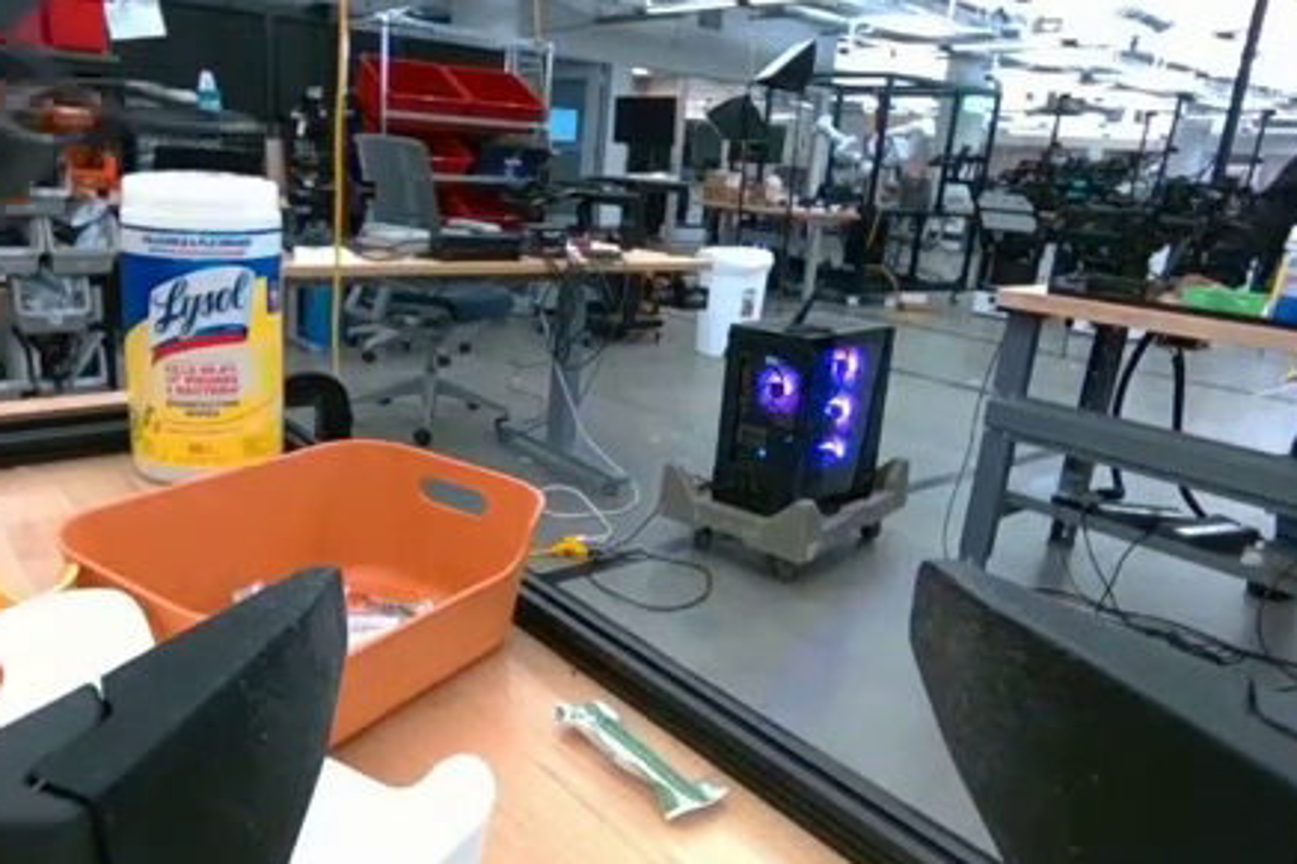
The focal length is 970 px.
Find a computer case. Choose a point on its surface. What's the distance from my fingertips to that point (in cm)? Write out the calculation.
Where the fingertips would meet: at (625, 598), depth ≈ 10.9 cm
Computer case: at (808, 372), depth ≈ 240.4 cm
Ahead = object depth − fingertip depth = 240.4 − 10.9 = 229.5 cm
Right of the fingertips ≈ 68.2 cm
Down from the fingertips ≈ -17.2 cm
Total distance = √(ahead² + right² + down²) = √(229.5² + 68.2² + (-17.2)²) = 240.0 cm
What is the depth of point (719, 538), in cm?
271.8
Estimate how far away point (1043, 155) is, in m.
4.83
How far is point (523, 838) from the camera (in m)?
0.36
